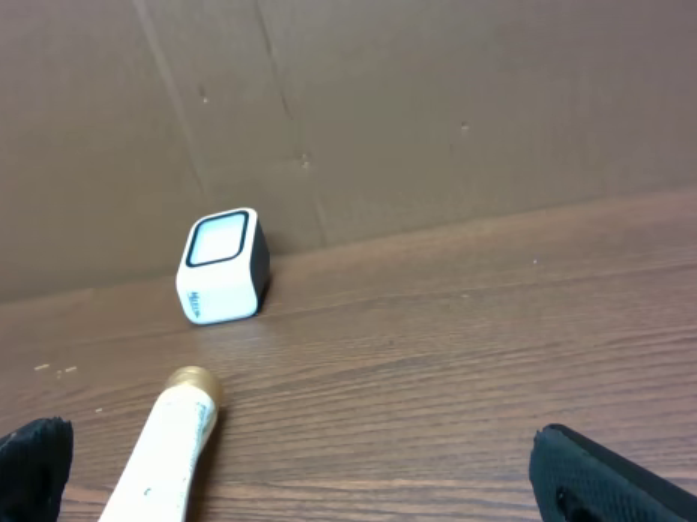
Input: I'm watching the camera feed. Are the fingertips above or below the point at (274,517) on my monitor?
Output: above
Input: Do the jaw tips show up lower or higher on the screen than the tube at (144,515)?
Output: higher
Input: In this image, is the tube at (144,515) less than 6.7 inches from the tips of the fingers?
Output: no
